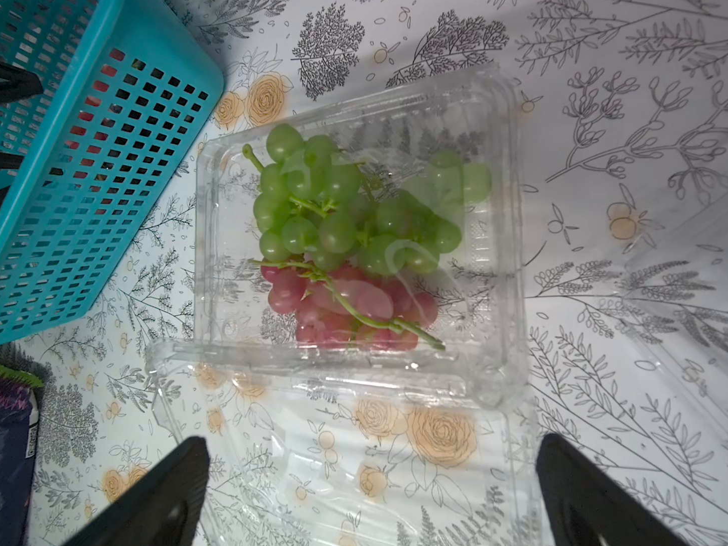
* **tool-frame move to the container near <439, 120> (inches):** right by 1.6 / up by 2.7 / forward by 6.1
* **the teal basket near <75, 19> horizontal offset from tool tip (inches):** left by 11.2
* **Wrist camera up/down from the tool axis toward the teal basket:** up
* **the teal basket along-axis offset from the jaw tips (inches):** 12.6
